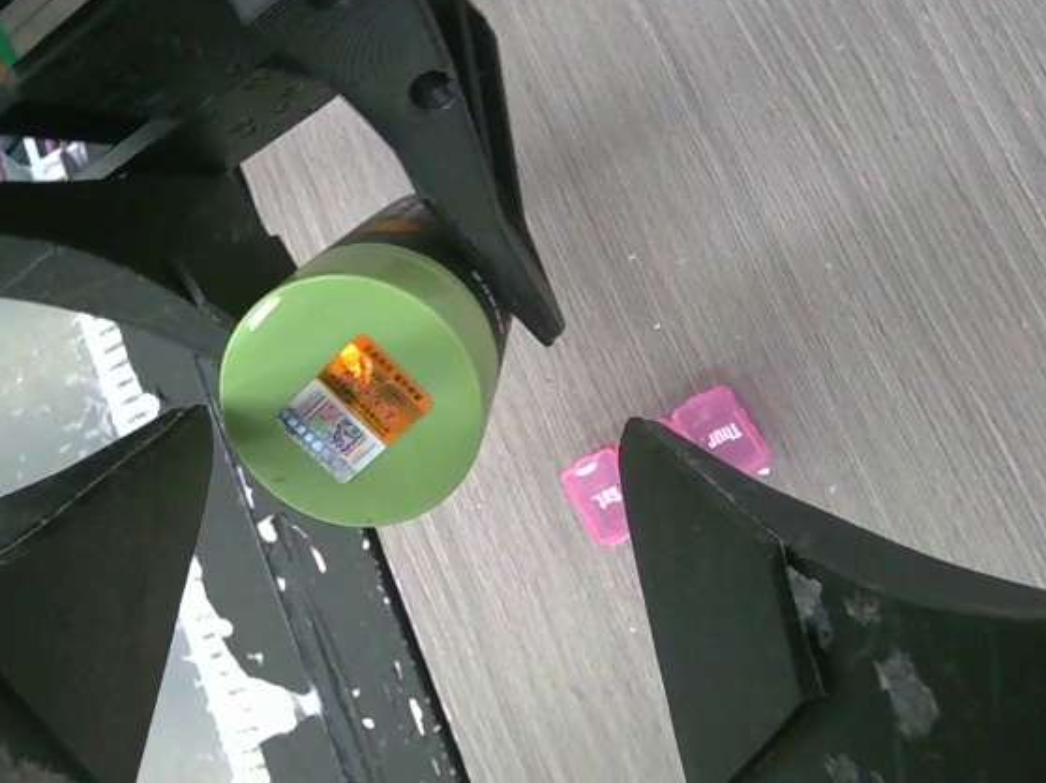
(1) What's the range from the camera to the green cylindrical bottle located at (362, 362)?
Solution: It's roughly 14.5 cm from the lens.
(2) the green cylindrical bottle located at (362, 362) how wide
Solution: It measures about 6.4 cm.
